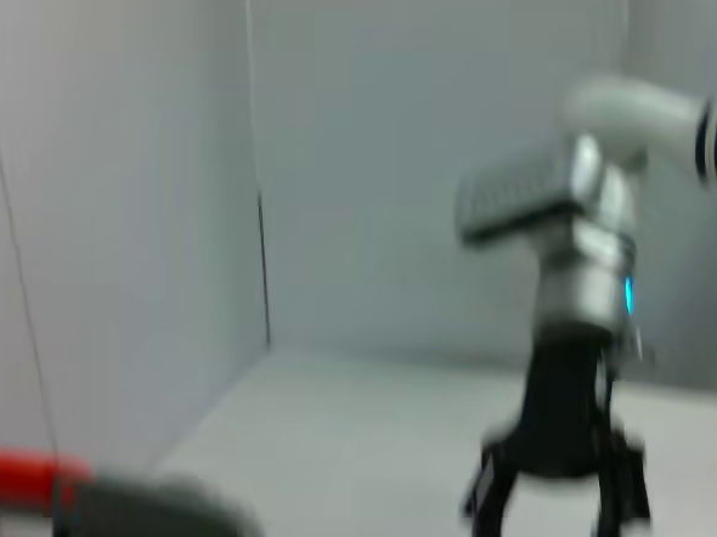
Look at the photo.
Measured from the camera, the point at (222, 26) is 0.779 m away.
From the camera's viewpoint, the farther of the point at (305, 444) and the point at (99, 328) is the point at (305, 444).
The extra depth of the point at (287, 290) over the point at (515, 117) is 0.131 m.
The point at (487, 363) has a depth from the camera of 0.892 m.
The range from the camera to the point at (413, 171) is 0.835 m.
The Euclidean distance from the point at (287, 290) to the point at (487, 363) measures 0.261 m.
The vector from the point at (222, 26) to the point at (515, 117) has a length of 0.323 m.
